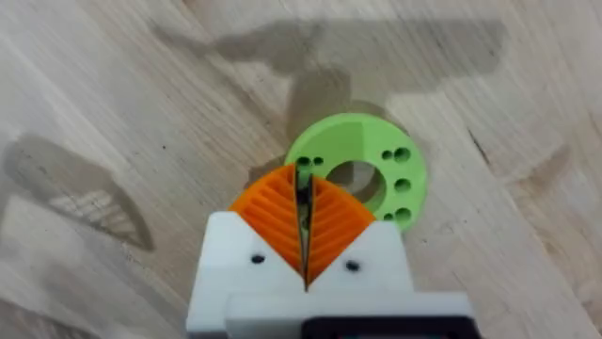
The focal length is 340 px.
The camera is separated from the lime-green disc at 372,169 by 21.1 cm.
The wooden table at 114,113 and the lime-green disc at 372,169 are 16.0 cm apart.
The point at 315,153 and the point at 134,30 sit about 12.5 cm from each other.
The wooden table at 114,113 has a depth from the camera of 20.8 cm.
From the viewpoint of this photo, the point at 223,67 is 20.4 cm away.
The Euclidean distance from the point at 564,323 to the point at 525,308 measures 3.6 cm.
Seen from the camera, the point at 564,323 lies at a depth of 26.1 cm.
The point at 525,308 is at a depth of 25.7 cm.
